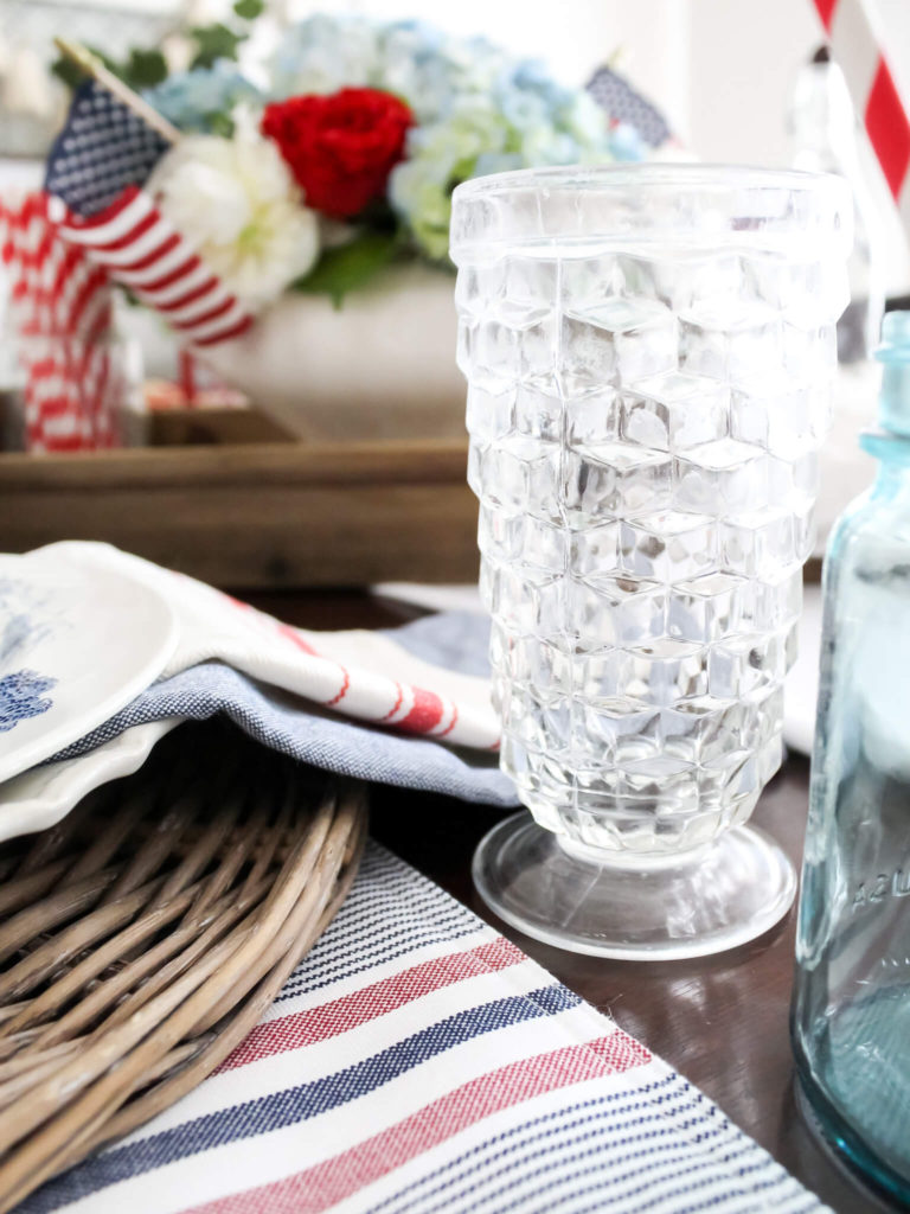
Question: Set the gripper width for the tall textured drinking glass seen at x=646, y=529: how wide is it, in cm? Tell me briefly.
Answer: Looks like 6.6cm.

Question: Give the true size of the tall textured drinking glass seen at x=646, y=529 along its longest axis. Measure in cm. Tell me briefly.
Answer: It's 16.0cm long.

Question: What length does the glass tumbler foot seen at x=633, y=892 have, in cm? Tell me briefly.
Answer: Roughly 6.8cm at its longest.

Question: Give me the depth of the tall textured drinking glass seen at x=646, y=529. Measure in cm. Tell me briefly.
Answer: It's 32.5cm away.

